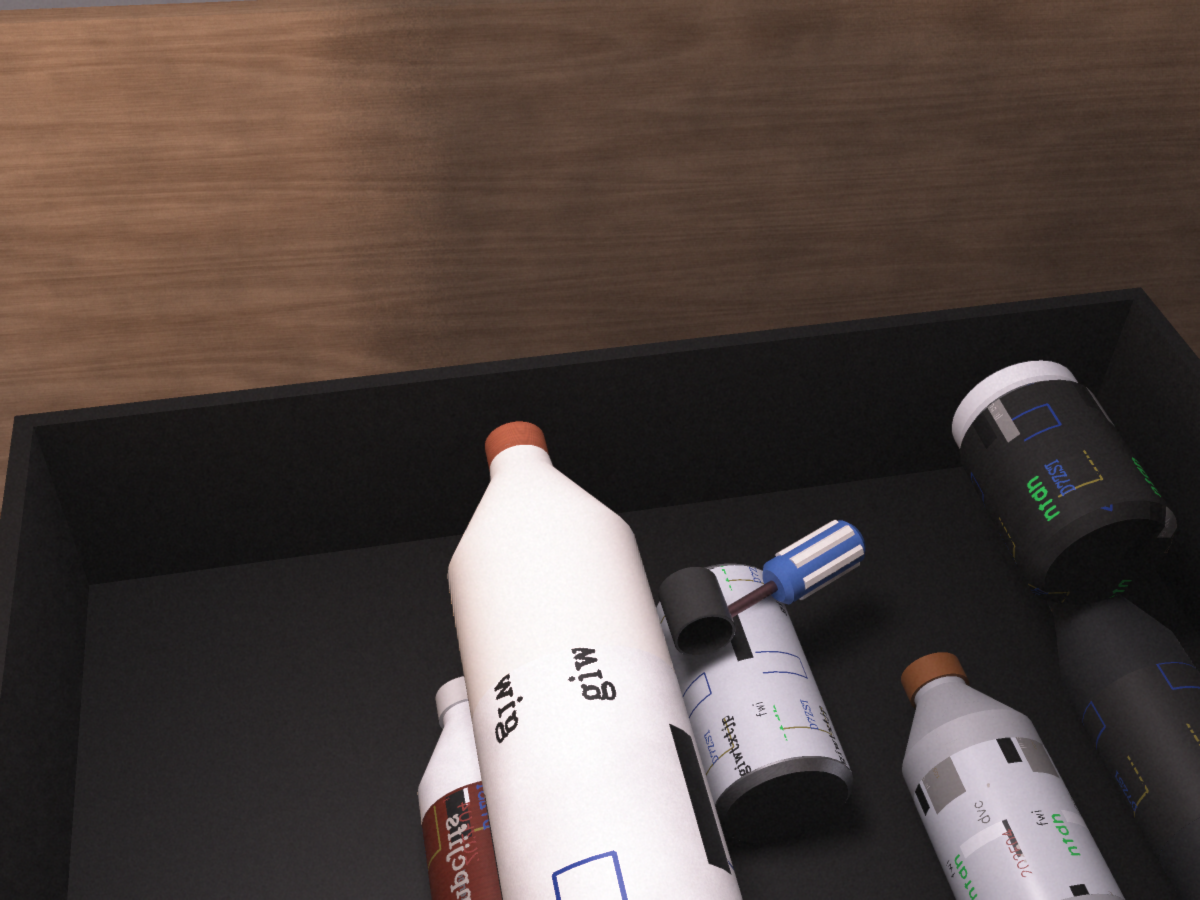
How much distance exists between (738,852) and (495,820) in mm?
159

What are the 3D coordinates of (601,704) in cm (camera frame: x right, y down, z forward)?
(0.1, 9.8, 52.1)

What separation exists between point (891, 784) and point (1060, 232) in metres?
0.674

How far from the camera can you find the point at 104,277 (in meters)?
1.062

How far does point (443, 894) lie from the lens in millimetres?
563

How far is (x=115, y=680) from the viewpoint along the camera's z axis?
69.1 centimetres

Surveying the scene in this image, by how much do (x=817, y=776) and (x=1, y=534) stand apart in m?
0.376

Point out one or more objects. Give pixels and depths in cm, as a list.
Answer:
- can [761, 722]: 60.6 cm

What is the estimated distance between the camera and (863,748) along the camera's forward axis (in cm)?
67.5

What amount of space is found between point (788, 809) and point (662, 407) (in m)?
0.227

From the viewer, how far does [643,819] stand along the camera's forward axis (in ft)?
1.607

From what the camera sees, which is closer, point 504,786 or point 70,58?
point 504,786

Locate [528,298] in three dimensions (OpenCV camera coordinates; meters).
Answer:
(-0.060, -0.127, 1.139)

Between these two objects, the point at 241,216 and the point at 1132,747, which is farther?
the point at 241,216

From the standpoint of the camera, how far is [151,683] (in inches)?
27.16

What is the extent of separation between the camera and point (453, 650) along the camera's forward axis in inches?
27.98

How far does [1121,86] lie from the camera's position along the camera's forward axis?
1082 mm
